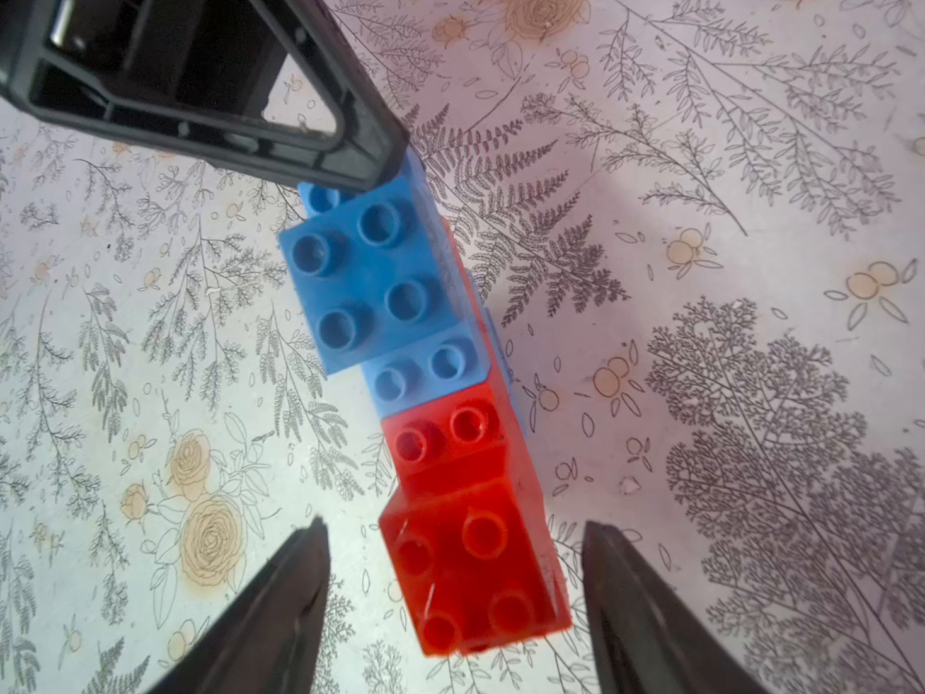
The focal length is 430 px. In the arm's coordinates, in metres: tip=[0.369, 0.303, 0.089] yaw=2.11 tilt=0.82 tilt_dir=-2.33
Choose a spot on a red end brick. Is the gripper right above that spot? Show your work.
Red end brick: pixel (469, 572)
Going straight down, the gripper lands at: (473, 560)
Gap right in the image ≈ 0.000 m
Gap up in the image ≈ -0.001 m
Image right, in the arm's axes = (cos(yaw), sin(yaw)) = (cos(2.11), sin(2.11)) = (-0.513, 0.858)
Image up, in the arm's axes = (-sin(yaw), cos(yaw)) = (-0.858, -0.513)
Move = gap right × image right + gap up × image up = 0.000 × (-0.513, 0.858) + (-0.001) × (-0.858, -0.513) = (0.001, 0.001) m
New position = tip + move = (0.369, 0.303) + (0.001, 0.001) = (0.370, 0.304) m
Length of the move = √(0.001² + 0.001²) = 0.001 m
Lined up (within 0.02 m)? 0.001 < 0.02, so yes
